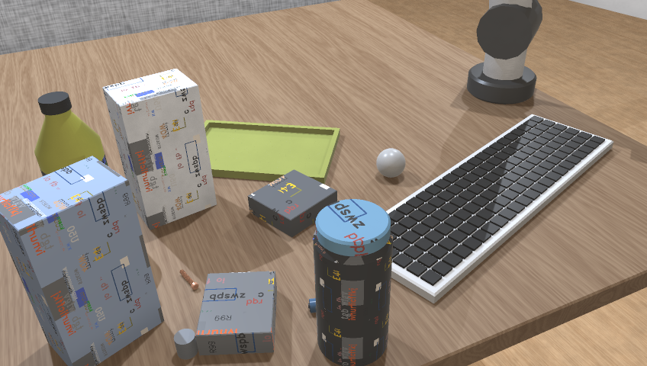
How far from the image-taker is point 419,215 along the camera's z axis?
68.9 cm

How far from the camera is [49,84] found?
42.85 inches

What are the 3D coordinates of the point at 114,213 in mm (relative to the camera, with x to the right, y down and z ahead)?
(-177, 26, 487)

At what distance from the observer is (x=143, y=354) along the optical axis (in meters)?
0.55

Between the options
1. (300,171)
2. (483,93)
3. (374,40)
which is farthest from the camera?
(374,40)

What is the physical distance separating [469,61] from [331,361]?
78.0 centimetres

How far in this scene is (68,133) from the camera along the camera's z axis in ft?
1.96

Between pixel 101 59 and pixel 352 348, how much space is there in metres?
0.93

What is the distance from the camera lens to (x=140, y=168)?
0.66 metres

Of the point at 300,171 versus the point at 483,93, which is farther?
the point at 483,93

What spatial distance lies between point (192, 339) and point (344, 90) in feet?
2.00

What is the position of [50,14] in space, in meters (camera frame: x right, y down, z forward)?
(-0.584, -0.361, 1.229)

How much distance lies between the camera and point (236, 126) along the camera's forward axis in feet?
2.99

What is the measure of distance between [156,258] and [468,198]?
38.4cm

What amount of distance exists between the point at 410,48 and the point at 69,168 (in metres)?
0.85

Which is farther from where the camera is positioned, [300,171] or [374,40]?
[374,40]

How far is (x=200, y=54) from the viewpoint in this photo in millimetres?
1199

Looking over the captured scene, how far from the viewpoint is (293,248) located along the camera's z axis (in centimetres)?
66.9

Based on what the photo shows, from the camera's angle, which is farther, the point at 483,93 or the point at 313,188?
the point at 483,93

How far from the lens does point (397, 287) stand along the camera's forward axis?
61.2cm

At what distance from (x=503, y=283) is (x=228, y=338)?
295 millimetres

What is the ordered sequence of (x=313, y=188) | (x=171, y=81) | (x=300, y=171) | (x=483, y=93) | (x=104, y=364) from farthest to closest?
(x=483, y=93) > (x=300, y=171) > (x=313, y=188) > (x=171, y=81) > (x=104, y=364)

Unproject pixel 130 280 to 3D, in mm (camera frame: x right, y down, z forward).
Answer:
(-178, 90, 527)
